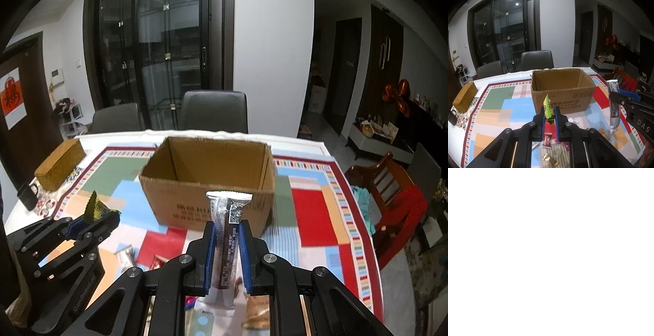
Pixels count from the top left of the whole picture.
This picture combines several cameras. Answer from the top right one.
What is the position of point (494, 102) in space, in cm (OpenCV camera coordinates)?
(-33.6, 10.7, 38.3)

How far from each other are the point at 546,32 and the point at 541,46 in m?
0.27

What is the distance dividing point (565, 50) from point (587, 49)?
1.84 m

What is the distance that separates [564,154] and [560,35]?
1.43 meters

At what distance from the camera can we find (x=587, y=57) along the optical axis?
2688 mm

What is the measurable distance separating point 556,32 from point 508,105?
1257mm

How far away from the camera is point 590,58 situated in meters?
2.47

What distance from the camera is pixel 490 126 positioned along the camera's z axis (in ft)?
0.85

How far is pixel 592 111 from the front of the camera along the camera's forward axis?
33.5 cm

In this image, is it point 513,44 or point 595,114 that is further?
point 513,44

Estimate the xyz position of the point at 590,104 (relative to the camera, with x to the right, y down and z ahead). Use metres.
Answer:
(0.207, 0.106, 0.374)

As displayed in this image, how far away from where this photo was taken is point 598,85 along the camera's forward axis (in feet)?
1.67

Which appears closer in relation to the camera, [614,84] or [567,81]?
[614,84]

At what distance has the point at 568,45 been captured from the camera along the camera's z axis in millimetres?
1289

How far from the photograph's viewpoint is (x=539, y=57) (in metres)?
0.90

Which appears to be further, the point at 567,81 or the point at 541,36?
the point at 541,36

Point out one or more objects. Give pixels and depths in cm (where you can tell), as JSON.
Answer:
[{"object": "red candy", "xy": [547, 140], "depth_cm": 22.6}, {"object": "small green snack packet", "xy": [549, 107], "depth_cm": 9.9}, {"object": "open cardboard box", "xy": [563, 91], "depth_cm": 24.4}, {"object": "woven yellow box", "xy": [465, 97]}, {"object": "colourful patchwork tablecloth", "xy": [499, 104], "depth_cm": 37.6}]

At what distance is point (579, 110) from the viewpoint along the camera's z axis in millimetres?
329
